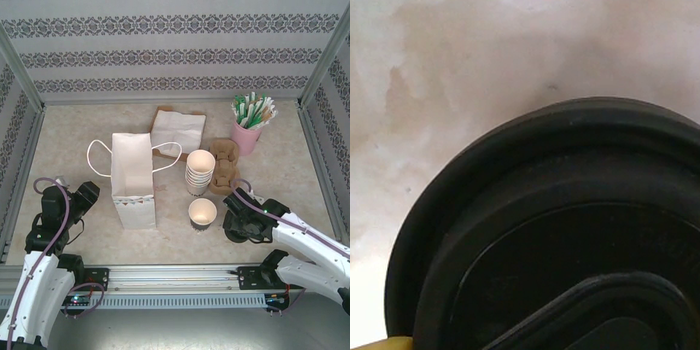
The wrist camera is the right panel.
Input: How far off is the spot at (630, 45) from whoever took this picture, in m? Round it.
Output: about 0.13 metres
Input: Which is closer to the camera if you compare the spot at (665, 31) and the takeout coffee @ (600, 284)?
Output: the takeout coffee @ (600, 284)
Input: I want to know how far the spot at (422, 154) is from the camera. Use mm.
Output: about 153 millimetres
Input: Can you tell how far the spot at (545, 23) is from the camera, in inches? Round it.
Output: about 5 inches
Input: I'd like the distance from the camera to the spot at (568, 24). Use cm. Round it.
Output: about 14 centimetres
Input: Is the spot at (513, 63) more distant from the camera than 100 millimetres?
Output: yes
